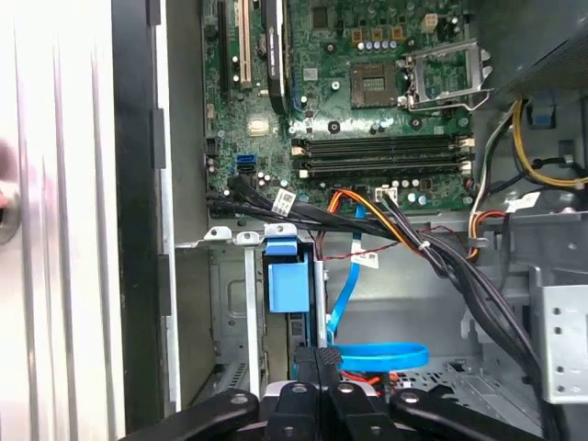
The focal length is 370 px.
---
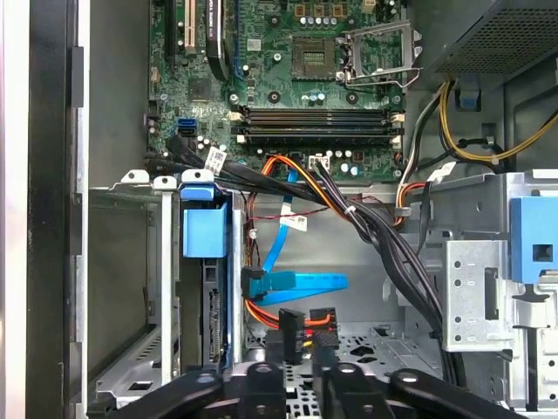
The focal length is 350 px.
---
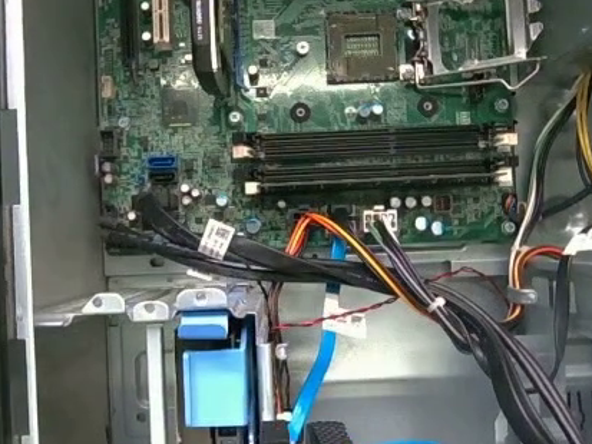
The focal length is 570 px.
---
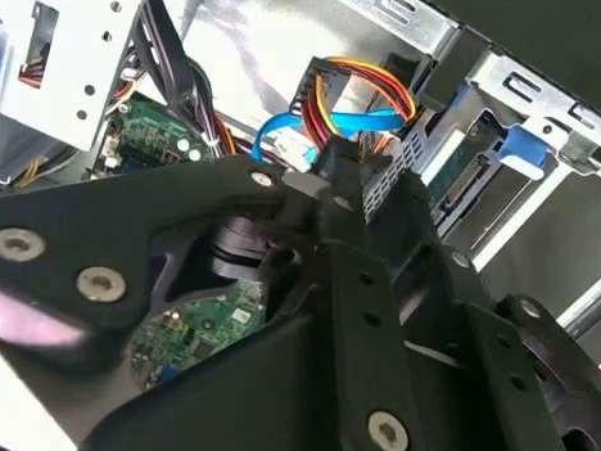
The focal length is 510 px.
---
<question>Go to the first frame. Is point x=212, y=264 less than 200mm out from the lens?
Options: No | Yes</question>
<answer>No</answer>
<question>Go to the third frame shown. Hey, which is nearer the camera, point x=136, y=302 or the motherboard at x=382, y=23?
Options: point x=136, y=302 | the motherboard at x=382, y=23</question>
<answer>point x=136, y=302</answer>
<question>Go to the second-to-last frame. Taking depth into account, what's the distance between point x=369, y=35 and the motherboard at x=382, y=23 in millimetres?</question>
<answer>10mm.</answer>
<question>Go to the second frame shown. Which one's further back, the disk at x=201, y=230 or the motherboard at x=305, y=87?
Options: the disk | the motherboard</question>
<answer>the motherboard</answer>
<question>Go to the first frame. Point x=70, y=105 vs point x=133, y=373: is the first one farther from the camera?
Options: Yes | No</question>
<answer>Yes</answer>
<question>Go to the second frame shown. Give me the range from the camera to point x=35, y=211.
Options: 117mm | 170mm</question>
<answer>170mm</answer>
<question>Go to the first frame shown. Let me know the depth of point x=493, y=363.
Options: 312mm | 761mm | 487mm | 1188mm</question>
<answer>312mm</answer>
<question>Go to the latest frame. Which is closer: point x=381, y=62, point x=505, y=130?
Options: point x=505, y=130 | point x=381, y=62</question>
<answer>point x=505, y=130</answer>
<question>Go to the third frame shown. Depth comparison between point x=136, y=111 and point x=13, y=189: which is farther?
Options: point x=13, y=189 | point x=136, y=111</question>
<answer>point x=136, y=111</answer>
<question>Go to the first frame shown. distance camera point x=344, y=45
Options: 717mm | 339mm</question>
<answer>339mm</answer>
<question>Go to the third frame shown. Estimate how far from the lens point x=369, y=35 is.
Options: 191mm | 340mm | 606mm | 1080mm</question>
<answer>340mm</answer>
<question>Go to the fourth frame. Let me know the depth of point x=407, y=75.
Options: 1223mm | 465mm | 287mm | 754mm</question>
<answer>287mm</answer>
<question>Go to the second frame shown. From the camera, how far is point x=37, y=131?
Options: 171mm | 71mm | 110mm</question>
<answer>171mm</answer>
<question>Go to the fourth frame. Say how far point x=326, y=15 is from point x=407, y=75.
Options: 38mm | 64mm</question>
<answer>64mm</answer>
